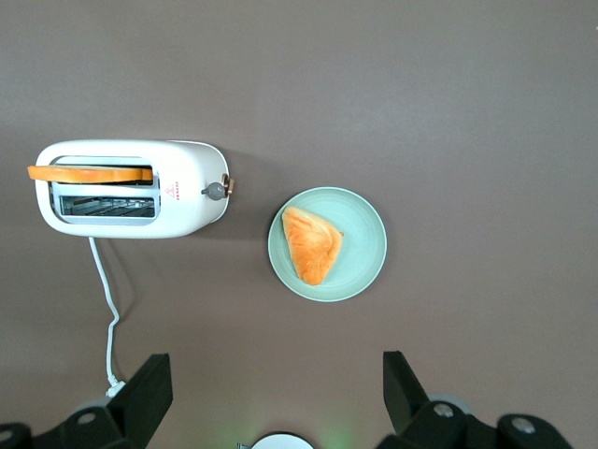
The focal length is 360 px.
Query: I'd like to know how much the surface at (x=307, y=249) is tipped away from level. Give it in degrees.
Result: 12 degrees
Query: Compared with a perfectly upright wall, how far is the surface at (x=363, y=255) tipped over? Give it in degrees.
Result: 80 degrees
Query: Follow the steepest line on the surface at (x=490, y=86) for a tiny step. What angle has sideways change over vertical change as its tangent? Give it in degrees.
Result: 90 degrees
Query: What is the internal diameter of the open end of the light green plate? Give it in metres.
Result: 0.186 m
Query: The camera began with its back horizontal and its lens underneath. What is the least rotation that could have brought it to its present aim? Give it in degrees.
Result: 10 degrees
